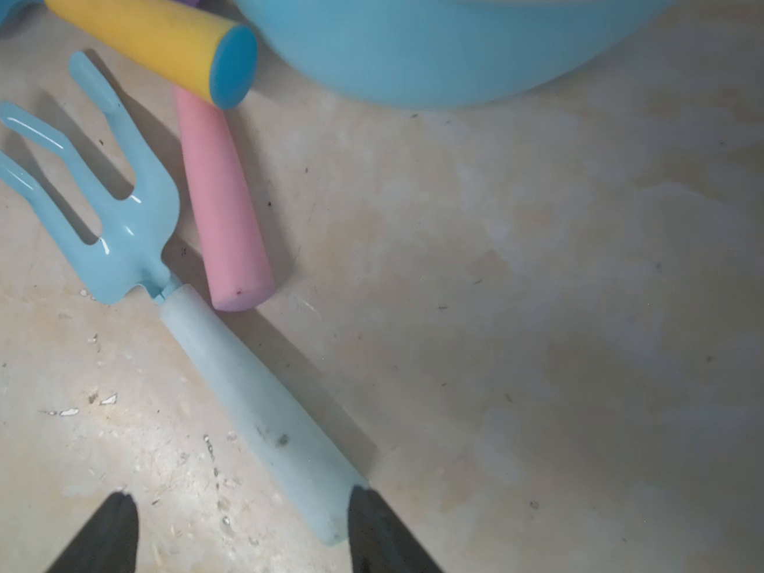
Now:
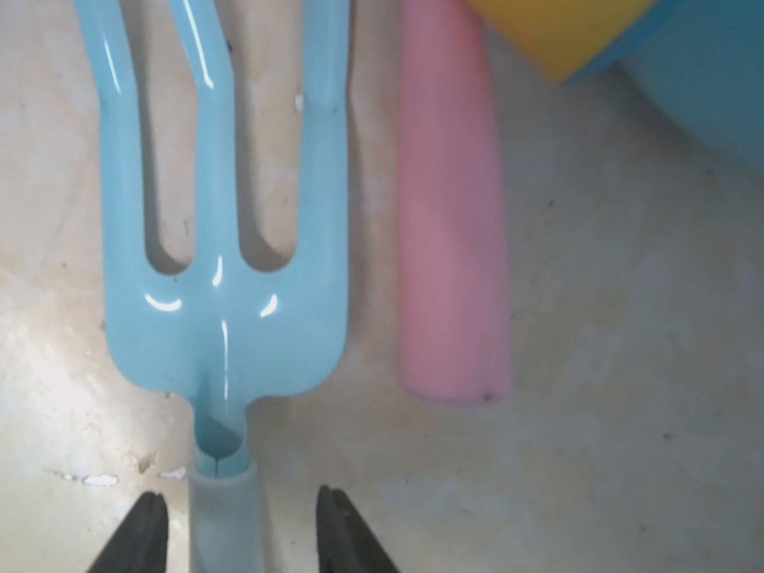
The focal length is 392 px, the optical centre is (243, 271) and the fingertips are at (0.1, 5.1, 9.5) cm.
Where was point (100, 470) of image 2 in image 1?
[68, 405]
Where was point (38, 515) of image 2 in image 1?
[38, 441]
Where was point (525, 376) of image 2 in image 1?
[318, 287]
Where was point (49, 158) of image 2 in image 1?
[22, 230]
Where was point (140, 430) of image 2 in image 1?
[87, 375]
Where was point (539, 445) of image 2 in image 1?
[341, 334]
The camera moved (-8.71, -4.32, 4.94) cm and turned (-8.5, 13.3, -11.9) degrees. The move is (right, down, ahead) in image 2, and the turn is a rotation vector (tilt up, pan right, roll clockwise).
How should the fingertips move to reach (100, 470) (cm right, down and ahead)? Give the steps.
Same point in image 1: (68, 405)
Lens distortion: small
Without the rotation = (68, 405) rotated by (8.5, -13.3, 11.9) degrees = (-69, 305)
Shift in x = -69 - 100 = -169 px
Pixels from centre = -69 - 243 = -312 px
Depth = (focal length · move right - pixels from centre · move ahead) / shift = (392 · (-8.71) - (-312) · 4.94) / (-169) = (-3414.32 - (-1541.28)) / (-169) = -1873.04 / (-169) = 11.1 cm
Right of the camera ≈ -4.0 cm
Down from the camera ≈ 5.2 cm
From the fingertips = (right, down, depth) - fingertips = (-4.0, 5.2, 11.1) - (0.1, 5.1, 9.5) = (-4.1, 0.1, 1.6) cm
Between the fingers? maybe
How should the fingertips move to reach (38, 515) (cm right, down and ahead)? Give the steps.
Same point in image 1: (38, 441)
Lens distortion: small
Without the rotation = (38, 441) rotated by (8.5, -13.3, 11.9) degrees = (-113, 338)
Shift in y = 338 - 515 = -177 px
Pixels from centre = 338 - 271 = 67 px
Depth = (focal length · move down - pixels from centre · move ahead) / shift = (392 · (-4.32) - 67 · 4.94) / (-177) = (-1693.44 - 330.98) / (-177) = -2024.42 / (-177) = 11.4 cm
Right of the camera ≈ -6.0 cm
Down from the camera ≈ 6.6 cm
From the fingertips = (right, down, depth) - fingertips = (-6.0, 6.6, 11.4) - (0.1, 5.1, 9.5) = (-6.1, 1.5, 1.9) cm
Between the fingers? no
